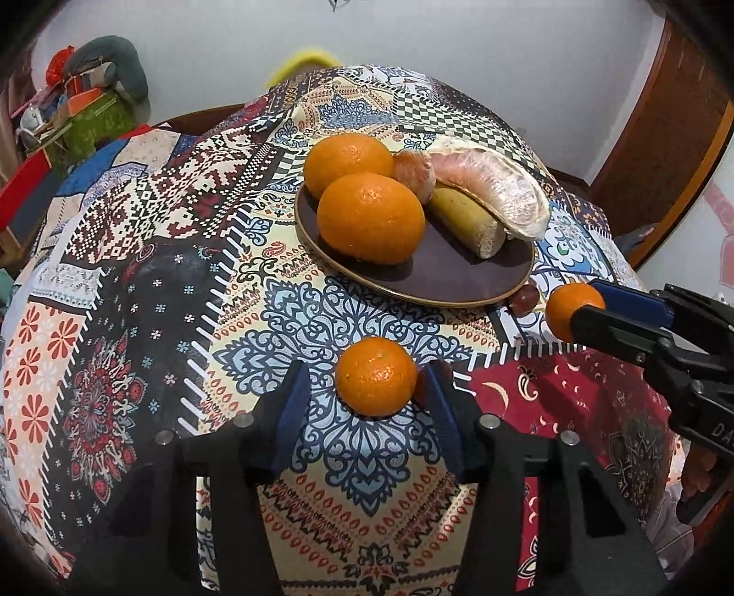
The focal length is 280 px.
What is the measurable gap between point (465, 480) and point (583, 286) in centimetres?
11.1

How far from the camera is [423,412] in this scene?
13.1 centimetres

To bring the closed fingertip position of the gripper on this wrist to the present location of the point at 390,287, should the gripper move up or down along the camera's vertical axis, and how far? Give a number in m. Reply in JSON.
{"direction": "up", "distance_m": 0.039}

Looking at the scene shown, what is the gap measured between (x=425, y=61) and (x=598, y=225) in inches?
49.75

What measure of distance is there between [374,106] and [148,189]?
0.374 meters

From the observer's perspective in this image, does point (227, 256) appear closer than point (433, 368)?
No

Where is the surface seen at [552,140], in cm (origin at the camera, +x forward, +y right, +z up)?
(140.8, 126.1, 106.3)

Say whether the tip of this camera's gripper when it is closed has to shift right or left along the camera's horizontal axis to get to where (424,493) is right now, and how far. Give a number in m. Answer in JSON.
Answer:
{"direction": "right", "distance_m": 0.025}

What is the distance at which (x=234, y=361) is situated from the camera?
0.130 meters

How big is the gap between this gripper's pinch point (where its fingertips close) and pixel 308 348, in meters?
0.035

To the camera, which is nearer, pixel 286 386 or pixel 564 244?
pixel 286 386

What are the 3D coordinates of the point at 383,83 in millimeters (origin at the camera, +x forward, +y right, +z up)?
(421, 30, 399)

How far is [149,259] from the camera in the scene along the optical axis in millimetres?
144

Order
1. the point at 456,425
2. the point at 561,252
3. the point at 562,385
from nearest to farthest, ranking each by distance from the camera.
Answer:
the point at 456,425 → the point at 562,385 → the point at 561,252

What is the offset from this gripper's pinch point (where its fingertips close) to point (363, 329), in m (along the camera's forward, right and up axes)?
(0.026, -0.002, 0.016)

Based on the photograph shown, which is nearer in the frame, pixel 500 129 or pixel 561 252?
pixel 561 252

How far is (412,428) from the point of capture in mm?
123

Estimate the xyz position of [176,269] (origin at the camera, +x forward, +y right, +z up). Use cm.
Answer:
(14.7, -12.0, 1.6)

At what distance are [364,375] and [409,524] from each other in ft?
0.237

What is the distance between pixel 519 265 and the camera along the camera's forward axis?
191 millimetres

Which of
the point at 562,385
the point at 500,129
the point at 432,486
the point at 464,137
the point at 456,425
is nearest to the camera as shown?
the point at 456,425

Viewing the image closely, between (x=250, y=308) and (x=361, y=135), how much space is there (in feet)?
0.463

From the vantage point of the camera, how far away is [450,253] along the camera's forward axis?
20.4cm

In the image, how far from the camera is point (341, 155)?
0.553ft

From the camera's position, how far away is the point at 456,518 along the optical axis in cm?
9.3

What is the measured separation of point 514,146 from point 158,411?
0.597 meters

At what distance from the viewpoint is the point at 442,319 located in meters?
0.169
